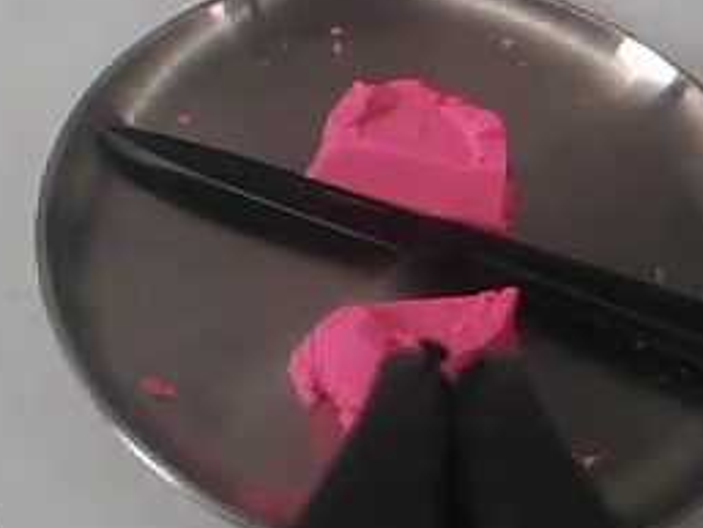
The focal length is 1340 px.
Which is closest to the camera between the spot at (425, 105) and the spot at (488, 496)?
The spot at (488, 496).
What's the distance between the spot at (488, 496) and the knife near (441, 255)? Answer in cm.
Around 36.1 cm.
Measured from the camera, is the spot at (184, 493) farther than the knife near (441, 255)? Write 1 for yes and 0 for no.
0
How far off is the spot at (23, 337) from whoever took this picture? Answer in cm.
Around 42.7 cm.
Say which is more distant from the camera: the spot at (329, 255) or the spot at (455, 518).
The spot at (329, 255).
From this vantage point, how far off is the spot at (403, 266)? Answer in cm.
Around 45.9 cm.
